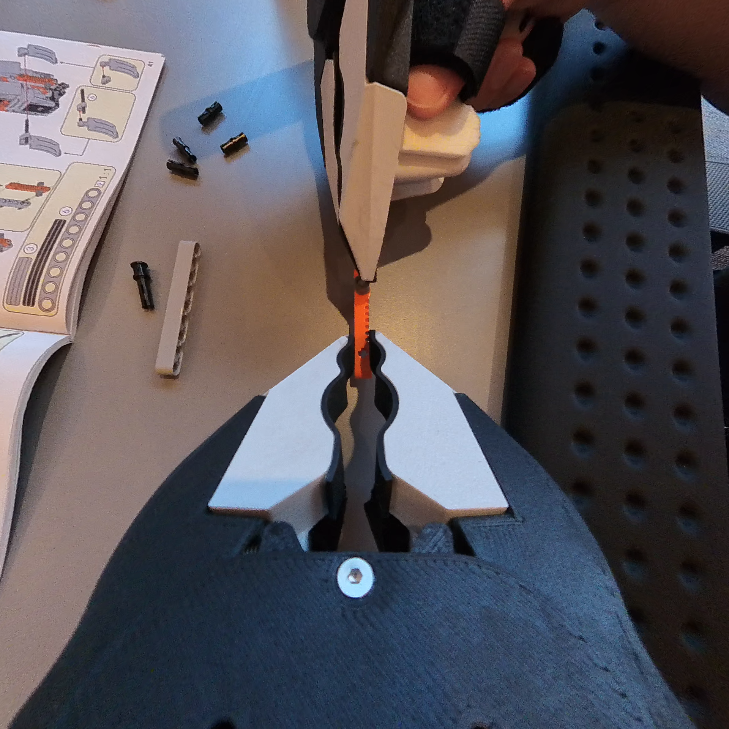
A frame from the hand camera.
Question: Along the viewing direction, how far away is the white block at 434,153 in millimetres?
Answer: The camera is 122 mm from the white block at 434,153.

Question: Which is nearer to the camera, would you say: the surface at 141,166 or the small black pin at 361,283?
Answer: The small black pin at 361,283 is closer.

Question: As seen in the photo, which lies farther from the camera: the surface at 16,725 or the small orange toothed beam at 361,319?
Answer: The small orange toothed beam at 361,319, I'd say.

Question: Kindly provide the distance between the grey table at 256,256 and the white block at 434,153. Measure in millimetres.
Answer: approx 101 mm

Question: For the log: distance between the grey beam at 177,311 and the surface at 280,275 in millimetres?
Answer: Roughly 54 mm in a straight line.

